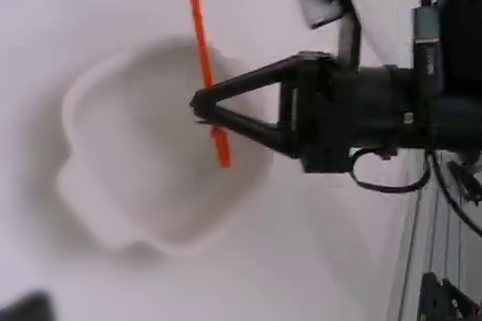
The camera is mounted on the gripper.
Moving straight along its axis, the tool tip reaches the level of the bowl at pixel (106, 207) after 14.3 cm.
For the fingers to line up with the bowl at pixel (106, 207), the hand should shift 9.3 cm left.
